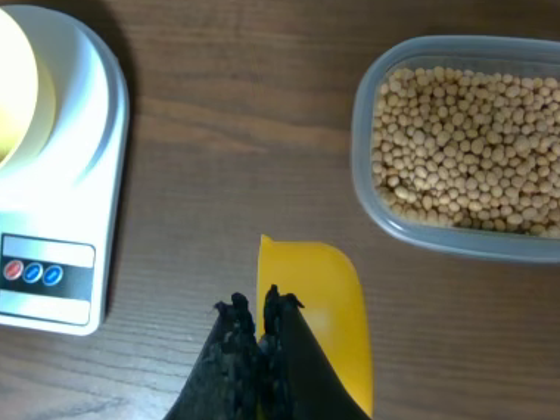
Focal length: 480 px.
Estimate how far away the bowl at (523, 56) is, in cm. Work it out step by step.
Physical span ≈ 12.2 cm
Opposite edges: (503, 260), (515, 38)
Span in the image = √((515 − 503)² + (260 − 38)²) = 222 px
Depth = focal length × physical span / span in the image = 480 × 12.2 / 222 = 26.4 cm
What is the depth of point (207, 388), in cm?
6.8
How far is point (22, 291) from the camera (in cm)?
32.3
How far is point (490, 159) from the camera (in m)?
0.270
